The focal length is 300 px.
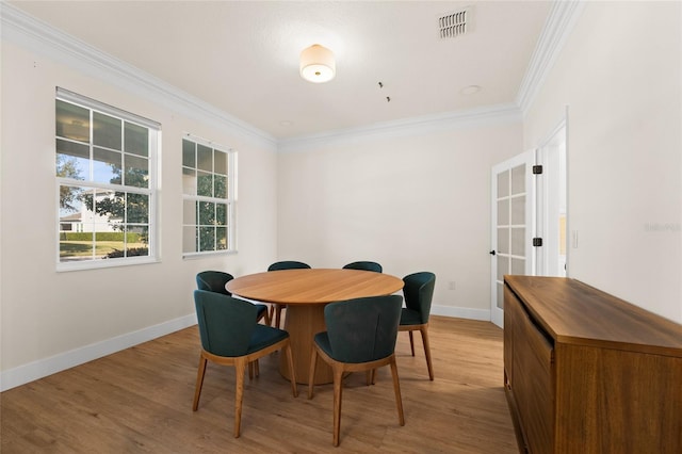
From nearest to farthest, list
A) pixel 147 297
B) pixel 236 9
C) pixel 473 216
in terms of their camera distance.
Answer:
pixel 236 9, pixel 147 297, pixel 473 216

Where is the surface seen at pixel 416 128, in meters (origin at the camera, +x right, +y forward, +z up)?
(1.10, 4.34, 1.44)

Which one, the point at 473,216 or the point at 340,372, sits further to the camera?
the point at 473,216

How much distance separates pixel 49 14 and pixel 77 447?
3.01 metres

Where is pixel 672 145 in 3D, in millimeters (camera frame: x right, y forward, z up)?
(1270, 1134, 312)

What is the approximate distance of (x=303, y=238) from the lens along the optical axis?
17.0ft

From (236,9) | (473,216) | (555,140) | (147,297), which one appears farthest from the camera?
(473,216)

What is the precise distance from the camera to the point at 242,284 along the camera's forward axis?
2.45 m

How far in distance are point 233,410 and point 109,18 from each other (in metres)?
3.05

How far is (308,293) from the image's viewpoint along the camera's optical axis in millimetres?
2119

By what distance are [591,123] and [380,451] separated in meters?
2.27

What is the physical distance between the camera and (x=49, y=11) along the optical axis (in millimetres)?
2219

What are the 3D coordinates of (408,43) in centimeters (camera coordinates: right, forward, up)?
(58, 254, 158)

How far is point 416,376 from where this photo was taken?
2.46 metres

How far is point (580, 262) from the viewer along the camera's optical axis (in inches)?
76.7

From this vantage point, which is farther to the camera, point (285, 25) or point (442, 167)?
point (442, 167)

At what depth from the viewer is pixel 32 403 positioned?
6.80ft

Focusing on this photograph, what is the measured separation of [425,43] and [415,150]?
75.7 inches

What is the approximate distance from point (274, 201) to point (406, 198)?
2.36 m

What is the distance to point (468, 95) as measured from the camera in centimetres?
354

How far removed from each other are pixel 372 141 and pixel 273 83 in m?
1.86

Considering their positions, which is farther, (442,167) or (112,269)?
(442,167)

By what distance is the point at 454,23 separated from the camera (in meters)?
2.30
